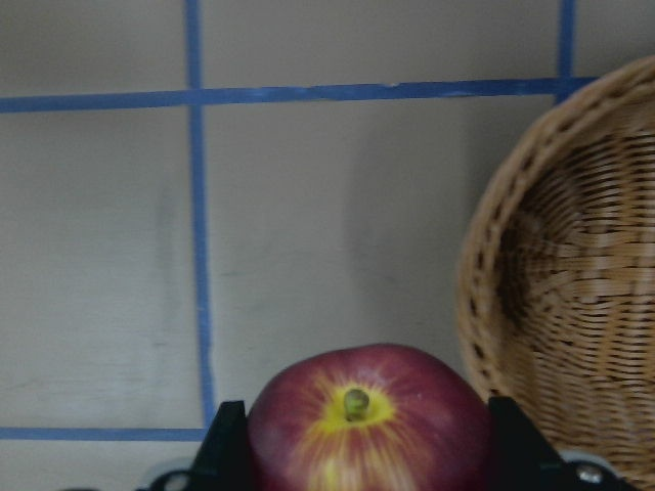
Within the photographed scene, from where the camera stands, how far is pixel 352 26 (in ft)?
0.974

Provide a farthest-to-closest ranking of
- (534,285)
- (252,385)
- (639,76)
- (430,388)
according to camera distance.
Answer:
(252,385)
(534,285)
(639,76)
(430,388)

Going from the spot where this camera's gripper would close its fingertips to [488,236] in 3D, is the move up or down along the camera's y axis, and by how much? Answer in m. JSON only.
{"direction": "up", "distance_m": 0.062}

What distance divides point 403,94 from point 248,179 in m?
0.114

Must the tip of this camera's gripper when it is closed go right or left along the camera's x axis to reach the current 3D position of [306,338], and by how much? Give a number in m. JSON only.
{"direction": "left", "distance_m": 0.028}

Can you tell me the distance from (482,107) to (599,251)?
0.388 feet

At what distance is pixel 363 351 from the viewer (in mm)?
165

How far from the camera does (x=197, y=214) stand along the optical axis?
1.048 ft

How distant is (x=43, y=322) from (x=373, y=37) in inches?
11.70

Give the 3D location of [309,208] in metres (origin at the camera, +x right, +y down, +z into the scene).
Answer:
(-0.013, -0.025, 0.316)

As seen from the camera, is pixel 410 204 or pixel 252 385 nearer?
pixel 410 204

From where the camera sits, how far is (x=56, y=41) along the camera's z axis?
30.6 centimetres

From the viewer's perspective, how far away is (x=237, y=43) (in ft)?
0.988

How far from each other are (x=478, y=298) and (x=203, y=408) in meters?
0.212

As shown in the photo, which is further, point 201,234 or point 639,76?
point 201,234

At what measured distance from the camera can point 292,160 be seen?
311mm

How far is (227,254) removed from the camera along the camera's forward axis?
32.3 centimetres

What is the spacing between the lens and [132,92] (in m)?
0.309

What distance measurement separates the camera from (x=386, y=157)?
30.9 cm

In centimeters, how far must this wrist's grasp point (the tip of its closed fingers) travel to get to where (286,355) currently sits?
17.9

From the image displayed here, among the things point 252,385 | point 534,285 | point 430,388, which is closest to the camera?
point 430,388

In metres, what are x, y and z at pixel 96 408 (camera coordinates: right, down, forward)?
(-0.169, 0.118, 0.345)

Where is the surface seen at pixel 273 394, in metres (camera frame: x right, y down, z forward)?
(-0.018, 0.048, 0.155)

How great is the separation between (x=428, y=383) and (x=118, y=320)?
0.256 m

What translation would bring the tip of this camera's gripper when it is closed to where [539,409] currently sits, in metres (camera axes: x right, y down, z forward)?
(0.112, 0.039, 0.119)

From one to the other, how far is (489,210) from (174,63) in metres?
0.215

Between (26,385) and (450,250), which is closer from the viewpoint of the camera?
(450,250)
